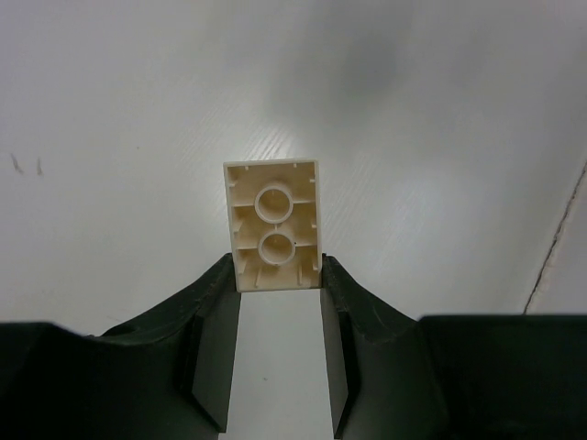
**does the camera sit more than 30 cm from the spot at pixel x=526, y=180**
Yes.

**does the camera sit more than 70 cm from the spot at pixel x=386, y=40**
No.

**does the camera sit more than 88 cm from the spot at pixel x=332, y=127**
No.

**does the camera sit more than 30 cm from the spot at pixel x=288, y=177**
No.

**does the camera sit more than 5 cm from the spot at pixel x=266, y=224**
Yes.

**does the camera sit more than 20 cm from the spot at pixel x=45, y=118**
Yes.

